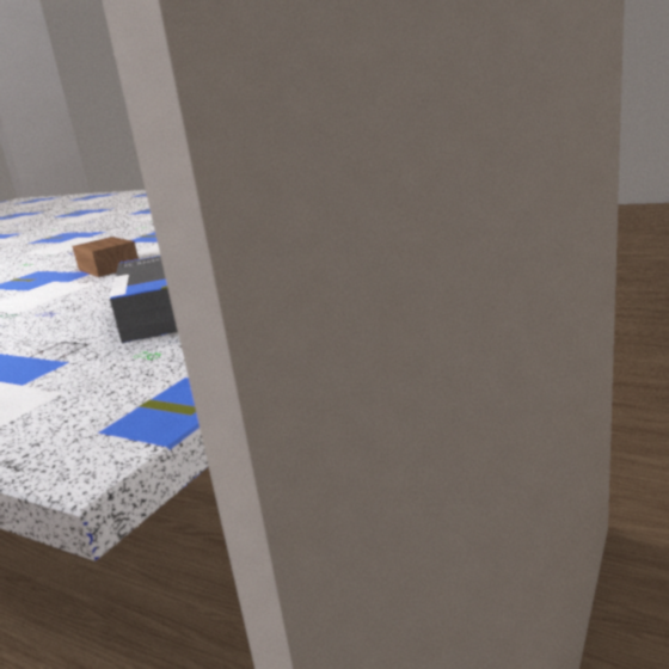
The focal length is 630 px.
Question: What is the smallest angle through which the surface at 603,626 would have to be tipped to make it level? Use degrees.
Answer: 0

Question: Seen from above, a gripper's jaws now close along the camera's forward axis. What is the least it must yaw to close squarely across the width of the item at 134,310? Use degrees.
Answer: 75

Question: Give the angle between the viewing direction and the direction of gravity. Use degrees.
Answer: 70

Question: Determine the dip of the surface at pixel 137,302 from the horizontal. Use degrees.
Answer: 90

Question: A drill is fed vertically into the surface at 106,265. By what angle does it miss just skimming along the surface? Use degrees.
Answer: 0

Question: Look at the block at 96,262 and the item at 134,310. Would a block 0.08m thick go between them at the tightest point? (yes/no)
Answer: Yes.

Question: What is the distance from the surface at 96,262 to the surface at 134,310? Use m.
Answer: 0.28

